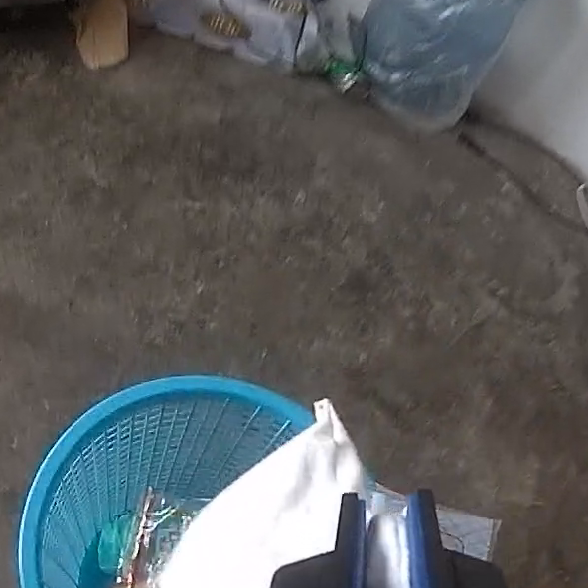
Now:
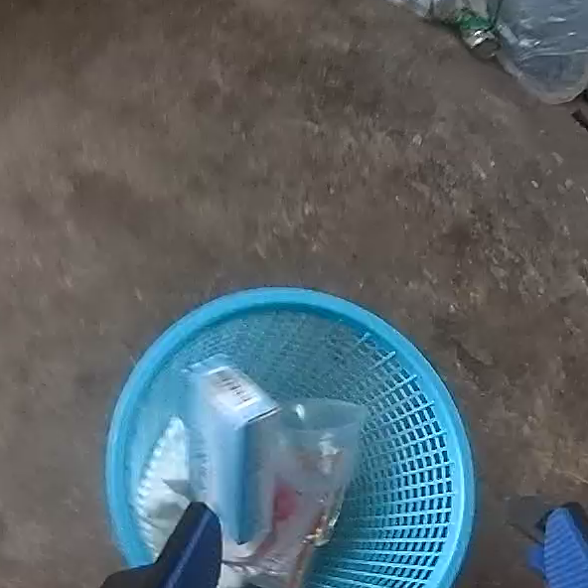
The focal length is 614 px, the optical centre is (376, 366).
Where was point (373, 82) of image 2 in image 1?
[249, 147]
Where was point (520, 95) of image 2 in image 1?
[400, 130]
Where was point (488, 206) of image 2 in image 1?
[383, 248]
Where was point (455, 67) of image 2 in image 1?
[329, 115]
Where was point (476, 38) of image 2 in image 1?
[346, 82]
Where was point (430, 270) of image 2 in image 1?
[333, 325]
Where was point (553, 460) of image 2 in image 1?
[496, 488]
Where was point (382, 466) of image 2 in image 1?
hidden
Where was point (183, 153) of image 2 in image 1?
[68, 254]
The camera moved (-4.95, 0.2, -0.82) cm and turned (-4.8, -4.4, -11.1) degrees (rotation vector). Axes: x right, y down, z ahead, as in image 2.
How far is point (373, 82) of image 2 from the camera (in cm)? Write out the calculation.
Match in image 1: (249, 147)
Lens distortion: too large to triangulate
Depth by eye ≈ 89.4 cm
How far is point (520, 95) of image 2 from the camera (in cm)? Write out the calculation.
Match in image 1: (400, 130)
Lens distortion: too large to triangulate
Depth by eye ≈ 107.3 cm
